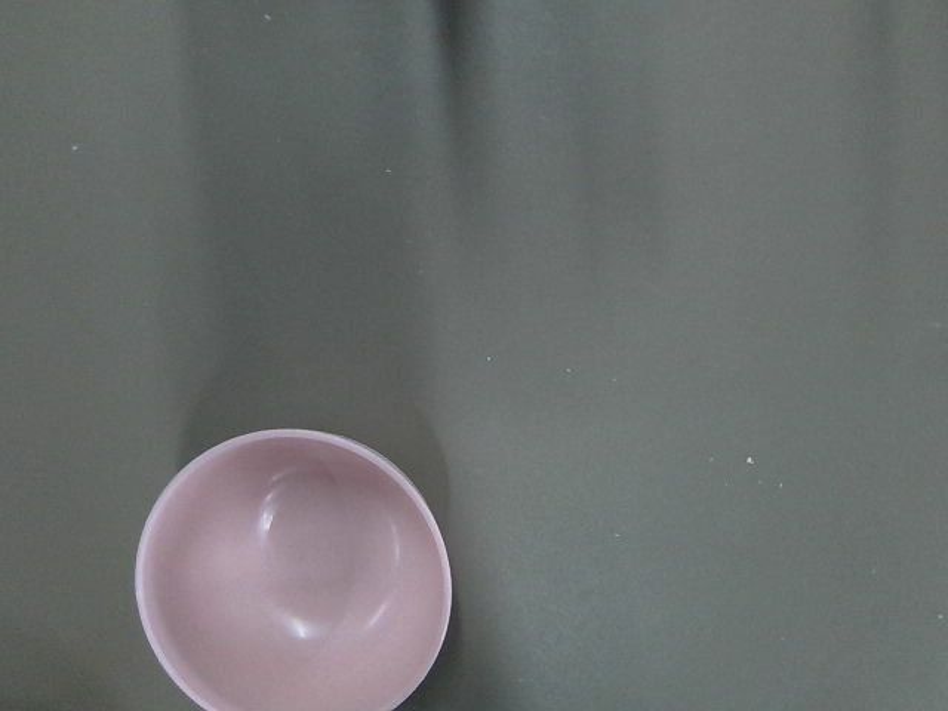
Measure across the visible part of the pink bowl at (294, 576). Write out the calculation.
Real size: about 13.4 cm
Edges: (137, 570), (448, 570)
Apparent size = 448 - 137 = 311 px
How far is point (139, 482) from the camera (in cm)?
34.7
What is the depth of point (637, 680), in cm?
34.5
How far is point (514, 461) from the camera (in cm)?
33.9
